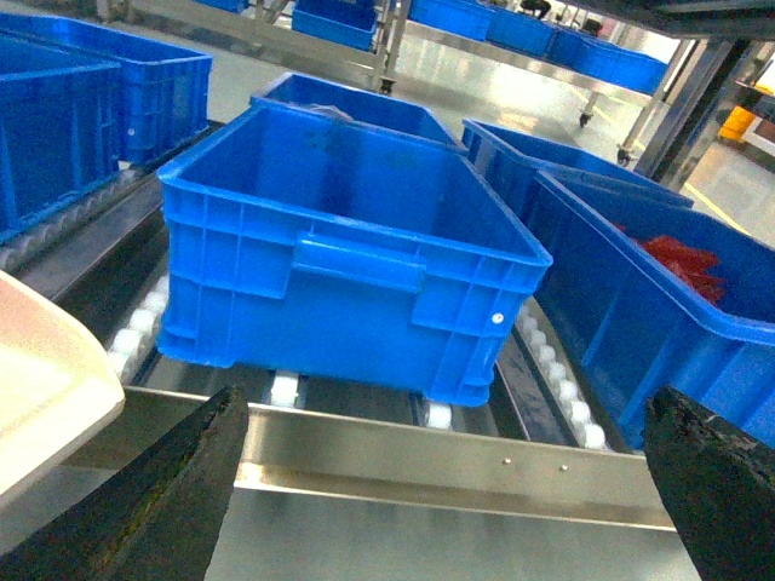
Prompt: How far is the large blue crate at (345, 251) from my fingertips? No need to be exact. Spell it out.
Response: Eleven inches

